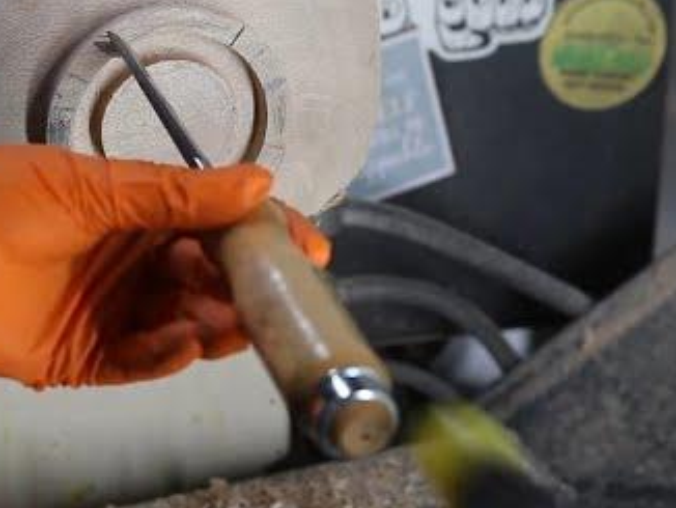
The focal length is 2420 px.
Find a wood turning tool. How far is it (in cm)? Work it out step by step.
Location: (289, 309)
Opposite edges: (110, 32), (376, 450)
Span in the image = sqrt((376 - 110)**2 + (450 - 32)**2) = 495 px
Physical span ~ 18.7 cm
Distance from the camera = focal length * physical span / span in the image = 2420 * 18.7 / 495 = 91.4 cm
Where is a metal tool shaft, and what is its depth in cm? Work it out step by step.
Location: (156, 102)
Opposite edges: (106, 32), (204, 168)
Span in the image = sqrt((204 - 106)**2 + (168 - 32)**2) = 168 px
Physical span ~ 7.0 cm
Distance from the camera = focal length * physical span / span in the image = 2420 * 7.0 / 168 = 100.8 cm
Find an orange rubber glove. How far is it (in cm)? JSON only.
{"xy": [83, 266], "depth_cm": 106.7}
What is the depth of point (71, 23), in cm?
97.9
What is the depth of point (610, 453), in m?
1.57
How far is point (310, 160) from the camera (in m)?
1.05
